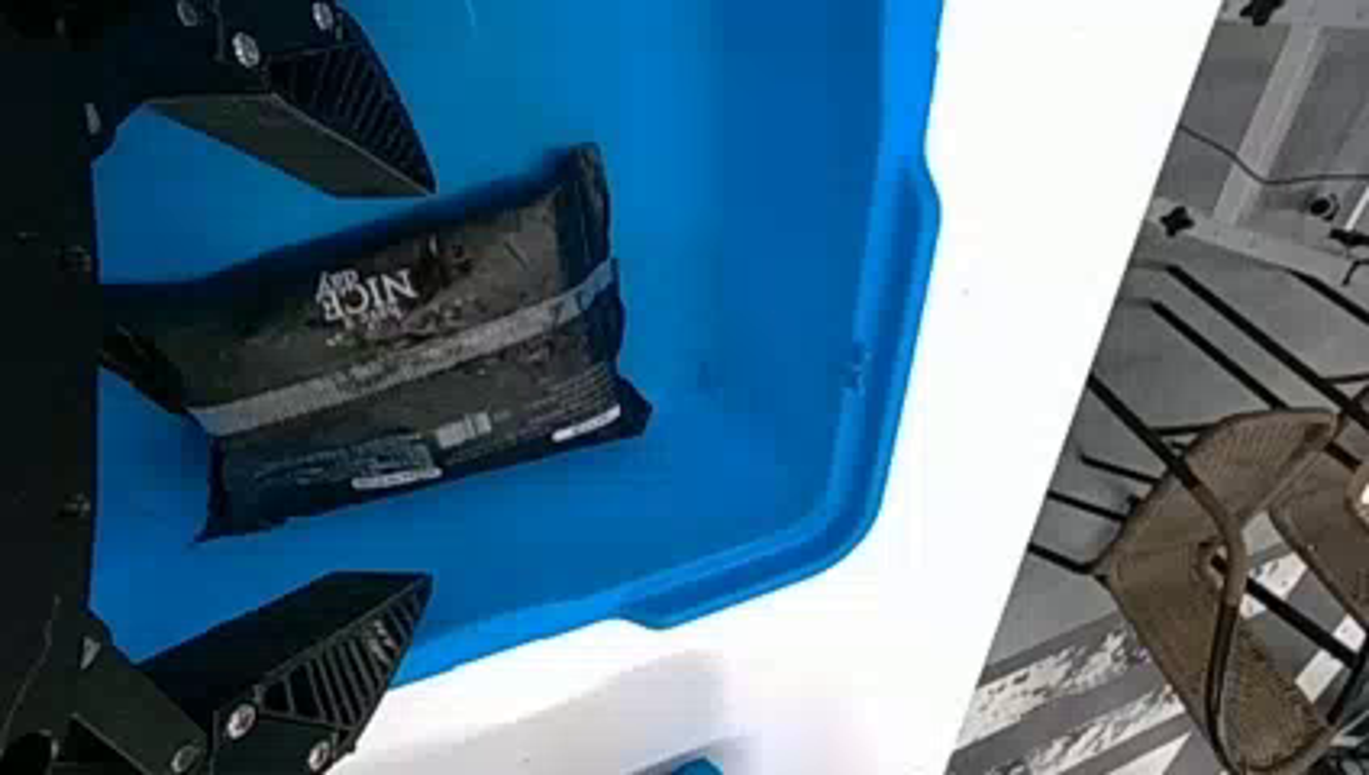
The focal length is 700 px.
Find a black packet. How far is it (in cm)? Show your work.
Position in the image: (395, 366)
Edge pixels: (162, 405), (619, 288)
Span in the image = √((619 - 162)² + (405 - 288)²) = 472 px
Physical span ≈ 12.5 cm
Depth = focal length × physical span / span in the image = 700 × 12.5 / 472 = 18.5 cm
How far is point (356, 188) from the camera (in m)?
0.16
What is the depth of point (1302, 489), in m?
1.46
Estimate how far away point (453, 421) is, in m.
0.20
